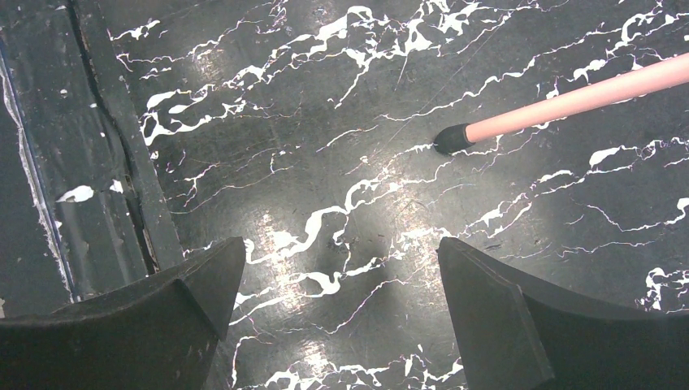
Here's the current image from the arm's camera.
Input: Suppose you drive the end effector forward by 20 cm. Would you still come up short of the beige-pink tube near (664, 75)? Yes or no?
Output: No.
Input: Gripper needs to go left or right to reach the beige-pink tube near (664, 75)?
Output: Right for the beige-pink tube near (664, 75).
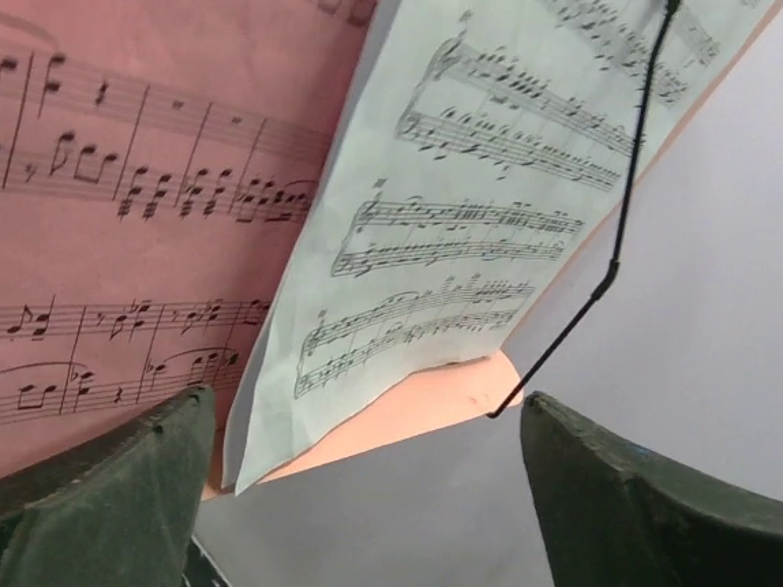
Input: Suppose you drive the end effector forward by 5.1 cm. Would you still come up short of the white page near (475, 174)? Yes or no?
Output: Yes.
Input: Gripper needs to go left or right to reach the white page near (475, 174)?
Output: Right for the white page near (475, 174).
